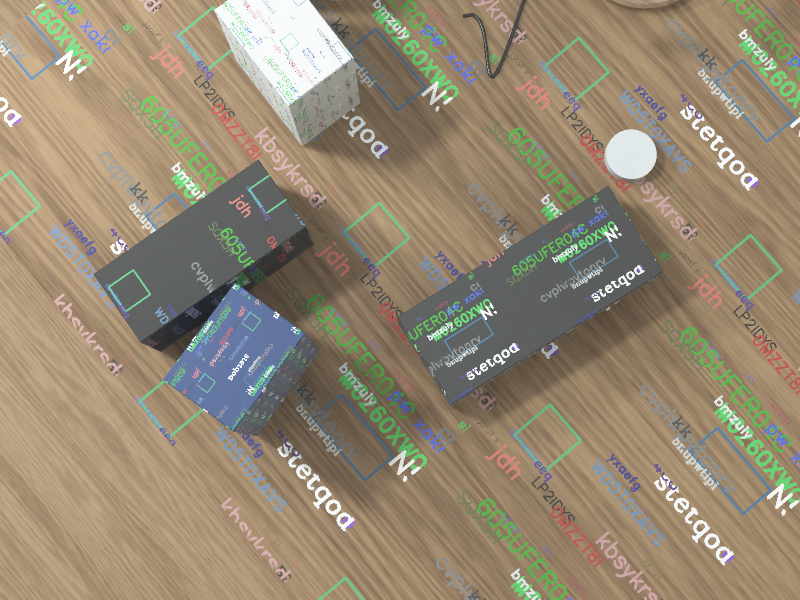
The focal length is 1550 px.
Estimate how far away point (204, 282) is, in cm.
120.8
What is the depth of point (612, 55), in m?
1.327
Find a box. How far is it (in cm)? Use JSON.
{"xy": [529, 295], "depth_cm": 125.2}
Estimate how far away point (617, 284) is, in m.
1.253
